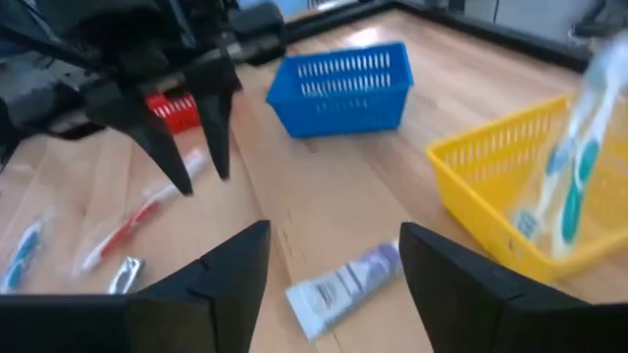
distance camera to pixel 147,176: 15.0 inches.
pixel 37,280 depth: 11.4 inches.
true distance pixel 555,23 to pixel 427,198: 103.5 inches.
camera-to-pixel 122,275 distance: 10.2 inches.
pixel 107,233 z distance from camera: 12.5 inches.
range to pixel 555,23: 83.5 inches.
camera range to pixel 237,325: 2.9 inches.
